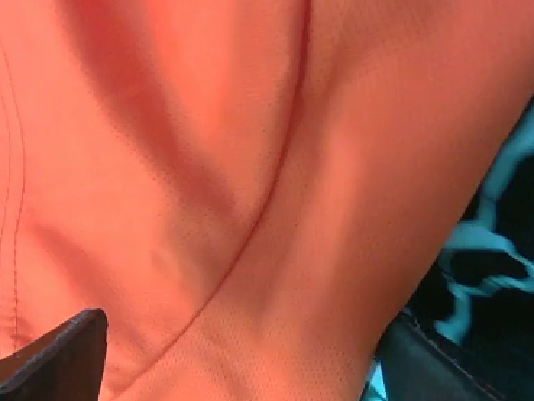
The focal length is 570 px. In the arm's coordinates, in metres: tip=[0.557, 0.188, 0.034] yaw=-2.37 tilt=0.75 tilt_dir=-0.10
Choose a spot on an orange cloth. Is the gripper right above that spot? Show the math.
Orange cloth: pixel (207, 117)
Spot straight below the gripper: (256, 310)
Error right in the picture ≈ -0.016 m
Error up in the picture ≈ 0.051 m
Picture right, in the arm's axes = (cos(yaw), sin(yaw)) = (cos(-2.37), sin(-2.37)) = (-0.717, -0.697)
Picture up, in the arm's axes = (-sin(yaw), cos(yaw)) = (0.697, -0.717)
Move = error right × picture right + error up × picture up = -0.016 × (-0.717, -0.697) + 0.051 × (0.697, -0.717) = (0.047, -0.025) m
Goal = tip + move = (0.557, 0.188) + (0.047, -0.025) = (0.604, 0.163) m
Distance to move = √(0.047² + (-0.025)²) = 0.053 m
Lined up (within 0.02 m)? 0.053 ≥ 0.02, so no
